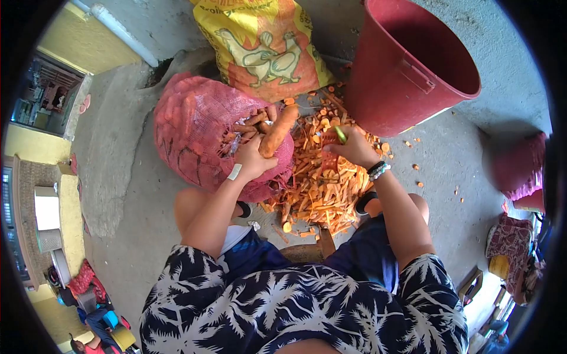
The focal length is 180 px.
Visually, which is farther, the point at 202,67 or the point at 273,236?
the point at 202,67

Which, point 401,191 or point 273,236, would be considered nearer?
point 401,191

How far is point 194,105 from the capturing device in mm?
593

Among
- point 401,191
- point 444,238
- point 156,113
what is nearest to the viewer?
point 401,191

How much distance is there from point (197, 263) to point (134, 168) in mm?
1150

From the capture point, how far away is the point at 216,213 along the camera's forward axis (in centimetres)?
32.8

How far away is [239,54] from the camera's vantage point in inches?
21.49

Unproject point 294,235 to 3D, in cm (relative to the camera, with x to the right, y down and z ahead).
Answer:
(6.3, 25.2, 78.8)

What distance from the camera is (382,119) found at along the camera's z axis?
59.4 centimetres

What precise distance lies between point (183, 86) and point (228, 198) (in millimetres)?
588

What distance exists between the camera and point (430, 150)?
728mm

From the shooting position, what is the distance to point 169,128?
607 millimetres

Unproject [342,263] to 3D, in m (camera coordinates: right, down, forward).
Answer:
(0.141, 0.193, 0.371)

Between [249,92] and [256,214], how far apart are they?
0.544 meters

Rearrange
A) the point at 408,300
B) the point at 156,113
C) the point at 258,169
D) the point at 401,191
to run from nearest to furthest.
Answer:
the point at 408,300, the point at 401,191, the point at 258,169, the point at 156,113

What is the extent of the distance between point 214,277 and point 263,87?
684mm

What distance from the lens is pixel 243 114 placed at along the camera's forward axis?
69.3 cm

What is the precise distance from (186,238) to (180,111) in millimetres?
510

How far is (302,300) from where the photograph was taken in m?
0.196

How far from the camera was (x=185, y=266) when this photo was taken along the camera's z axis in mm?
218

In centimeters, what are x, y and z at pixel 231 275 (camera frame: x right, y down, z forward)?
(-10.6, 20.7, 34.2)

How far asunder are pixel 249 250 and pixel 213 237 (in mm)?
105
